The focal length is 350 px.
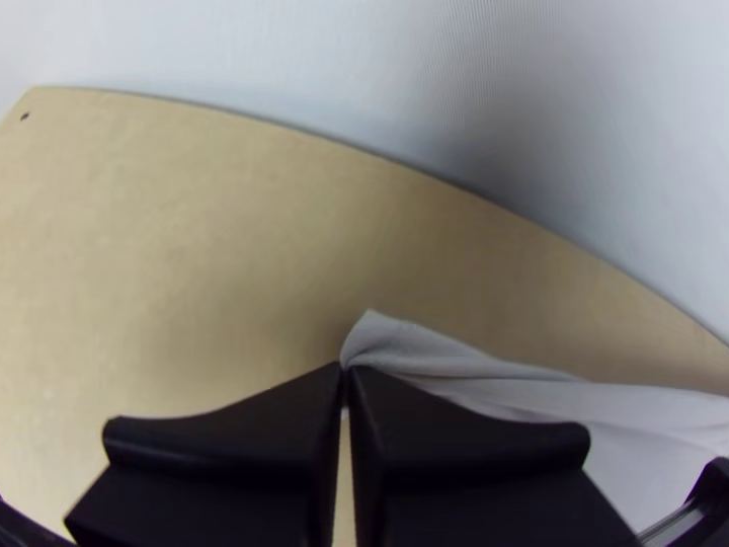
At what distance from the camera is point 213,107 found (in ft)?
0.497

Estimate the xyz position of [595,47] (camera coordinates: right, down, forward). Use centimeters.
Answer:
(9.7, -9.3, 9.7)

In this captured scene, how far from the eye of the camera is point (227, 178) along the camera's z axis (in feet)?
0.444

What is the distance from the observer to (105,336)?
3.93 inches

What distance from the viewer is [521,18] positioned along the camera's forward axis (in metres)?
0.098

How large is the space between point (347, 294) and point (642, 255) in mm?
240

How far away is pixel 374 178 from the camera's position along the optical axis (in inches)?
6.09

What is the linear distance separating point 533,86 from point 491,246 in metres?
0.079

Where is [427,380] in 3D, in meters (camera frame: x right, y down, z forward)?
(0.025, 0.041, 0.130)

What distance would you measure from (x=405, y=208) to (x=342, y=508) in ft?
0.408

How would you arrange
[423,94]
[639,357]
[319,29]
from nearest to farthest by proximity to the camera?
[319,29] → [423,94] → [639,357]

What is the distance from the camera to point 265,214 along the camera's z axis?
0.134 m

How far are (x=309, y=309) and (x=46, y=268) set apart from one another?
114 mm

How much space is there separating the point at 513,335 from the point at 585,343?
5.4cm

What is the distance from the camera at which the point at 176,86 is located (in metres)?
0.145

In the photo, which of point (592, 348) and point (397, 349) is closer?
point (397, 349)

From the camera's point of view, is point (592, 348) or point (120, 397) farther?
point (592, 348)

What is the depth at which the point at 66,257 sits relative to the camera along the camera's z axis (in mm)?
103

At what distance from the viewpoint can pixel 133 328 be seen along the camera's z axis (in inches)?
4.11

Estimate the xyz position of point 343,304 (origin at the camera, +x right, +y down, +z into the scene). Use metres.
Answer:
(-0.008, 0.011, 0.130)

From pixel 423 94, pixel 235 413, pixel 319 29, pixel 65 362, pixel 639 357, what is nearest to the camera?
pixel 235 413

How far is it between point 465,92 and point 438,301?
3.72 inches

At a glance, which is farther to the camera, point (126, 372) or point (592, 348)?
point (592, 348)
